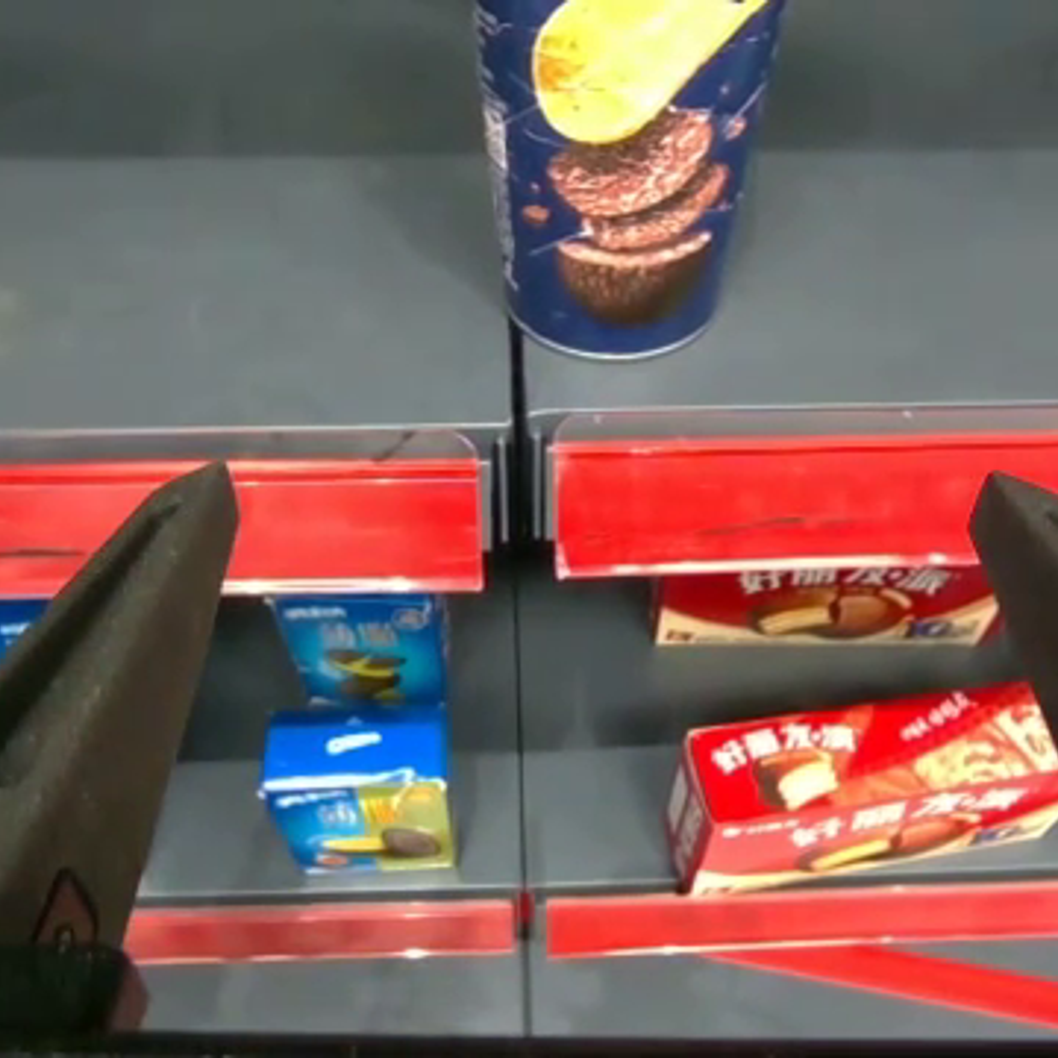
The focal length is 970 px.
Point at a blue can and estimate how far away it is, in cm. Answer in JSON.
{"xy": [621, 77], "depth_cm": 21.6}
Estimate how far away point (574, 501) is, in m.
0.269
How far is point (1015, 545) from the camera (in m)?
0.116
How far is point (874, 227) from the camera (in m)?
0.317
